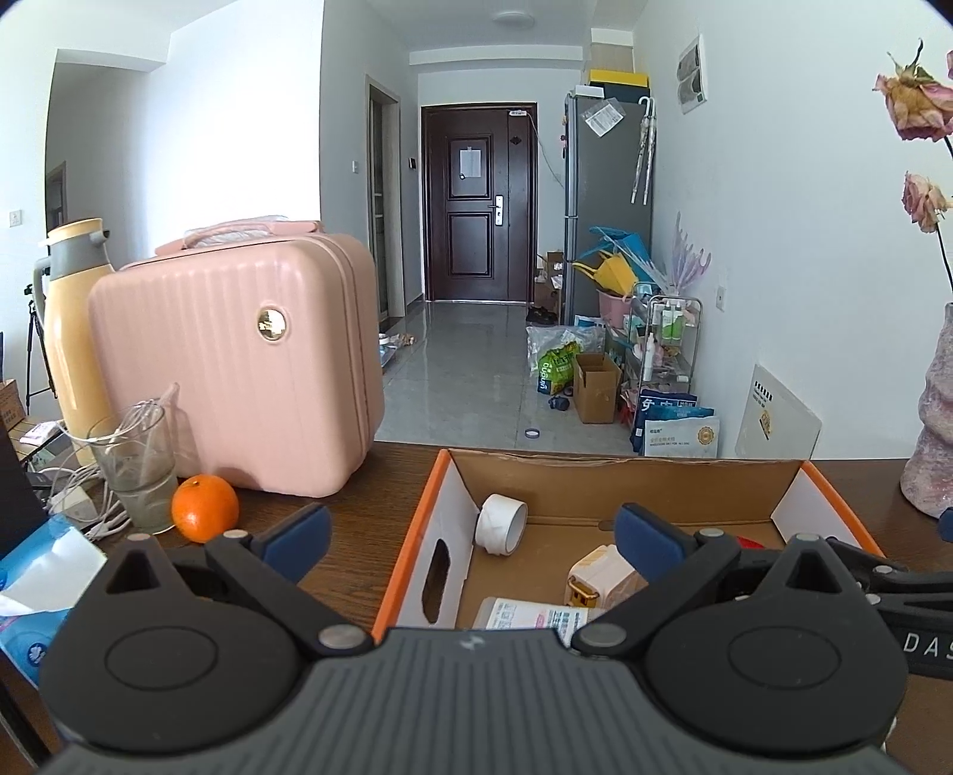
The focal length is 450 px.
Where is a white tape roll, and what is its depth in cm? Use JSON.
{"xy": [501, 523], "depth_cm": 32.3}
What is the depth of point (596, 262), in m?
2.581
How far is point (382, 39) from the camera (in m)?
2.721
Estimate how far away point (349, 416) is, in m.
0.376
